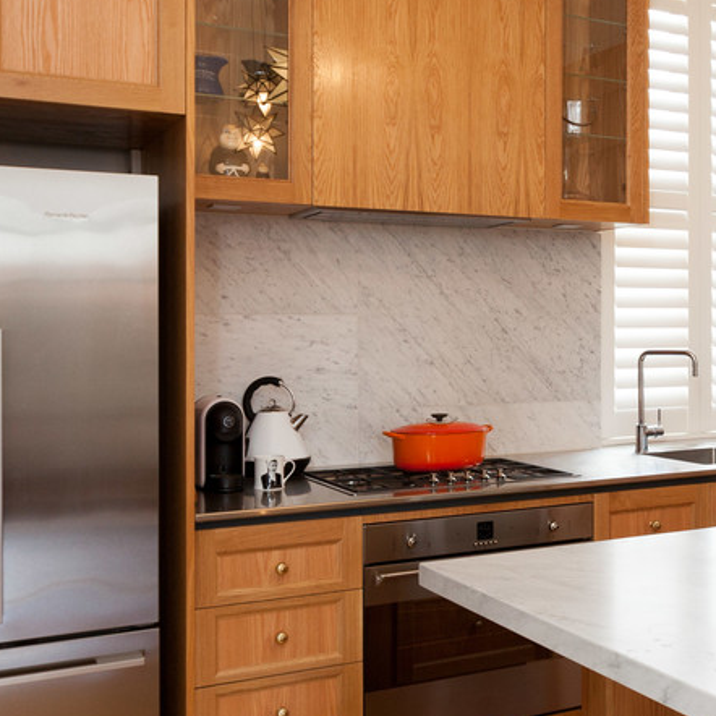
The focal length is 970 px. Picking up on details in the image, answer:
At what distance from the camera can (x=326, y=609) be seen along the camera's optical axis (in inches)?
97.5

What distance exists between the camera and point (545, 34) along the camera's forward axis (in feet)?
10.3

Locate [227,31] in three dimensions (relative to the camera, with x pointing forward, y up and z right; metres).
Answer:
(2.68, 0.86, -0.36)

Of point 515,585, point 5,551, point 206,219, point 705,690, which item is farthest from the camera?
point 206,219

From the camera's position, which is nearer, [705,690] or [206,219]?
[705,690]

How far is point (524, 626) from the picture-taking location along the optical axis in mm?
1297

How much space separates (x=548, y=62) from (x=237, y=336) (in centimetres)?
128

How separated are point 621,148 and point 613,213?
218mm

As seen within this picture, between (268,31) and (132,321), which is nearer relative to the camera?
(132,321)

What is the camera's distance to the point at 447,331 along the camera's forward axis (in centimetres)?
342

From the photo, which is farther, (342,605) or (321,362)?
(321,362)

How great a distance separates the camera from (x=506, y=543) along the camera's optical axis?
2.72 meters

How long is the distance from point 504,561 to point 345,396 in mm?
1626

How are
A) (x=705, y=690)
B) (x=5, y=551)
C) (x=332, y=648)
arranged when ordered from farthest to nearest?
(x=332, y=648)
(x=5, y=551)
(x=705, y=690)

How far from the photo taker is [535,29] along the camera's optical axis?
313 cm

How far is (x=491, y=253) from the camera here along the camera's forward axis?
11.5 ft

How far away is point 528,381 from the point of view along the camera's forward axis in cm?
359

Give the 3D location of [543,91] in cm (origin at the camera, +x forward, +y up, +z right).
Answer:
(313, 81, 56)

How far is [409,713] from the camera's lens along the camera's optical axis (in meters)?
2.59

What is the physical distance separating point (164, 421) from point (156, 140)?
762 millimetres

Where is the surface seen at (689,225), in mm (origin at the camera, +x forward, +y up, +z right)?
(4060, 513, 1316)

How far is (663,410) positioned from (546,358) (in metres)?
0.64

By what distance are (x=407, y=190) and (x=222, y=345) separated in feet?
2.38
